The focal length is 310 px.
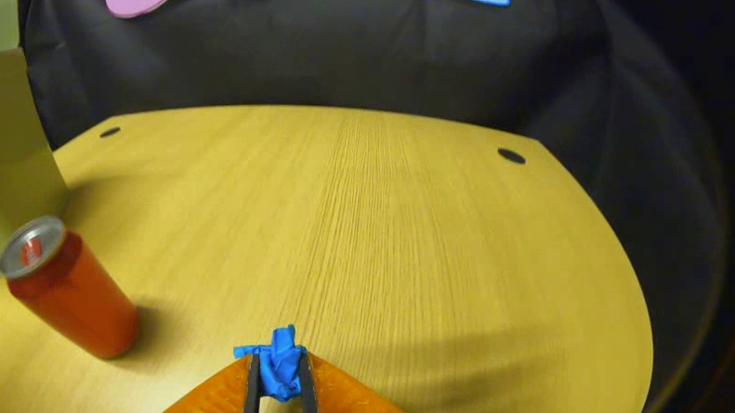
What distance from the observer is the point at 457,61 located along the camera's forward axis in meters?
0.576

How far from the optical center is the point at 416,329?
0.206 meters

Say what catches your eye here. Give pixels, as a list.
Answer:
- crumpled paper (276, 360)

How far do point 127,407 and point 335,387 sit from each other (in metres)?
0.146

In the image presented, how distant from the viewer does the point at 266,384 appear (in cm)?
10.8

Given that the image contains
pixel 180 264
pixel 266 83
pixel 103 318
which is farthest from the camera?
pixel 266 83

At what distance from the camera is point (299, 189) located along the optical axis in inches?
13.40

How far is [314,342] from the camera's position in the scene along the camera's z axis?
18.4 cm

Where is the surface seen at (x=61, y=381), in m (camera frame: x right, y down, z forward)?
(-0.208, 0.139, 0.096)

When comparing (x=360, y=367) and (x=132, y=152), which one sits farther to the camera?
(x=132, y=152)

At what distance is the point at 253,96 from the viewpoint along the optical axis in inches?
25.00

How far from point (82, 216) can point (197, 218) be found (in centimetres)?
17.0

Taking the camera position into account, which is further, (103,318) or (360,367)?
(360,367)

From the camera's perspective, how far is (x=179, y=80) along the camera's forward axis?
0.586 meters

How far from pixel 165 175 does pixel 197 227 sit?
0.147 metres

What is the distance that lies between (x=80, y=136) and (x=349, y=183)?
710mm

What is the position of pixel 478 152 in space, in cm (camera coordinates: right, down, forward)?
(20.2, -11.2, 51.9)

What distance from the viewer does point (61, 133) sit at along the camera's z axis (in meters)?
0.620
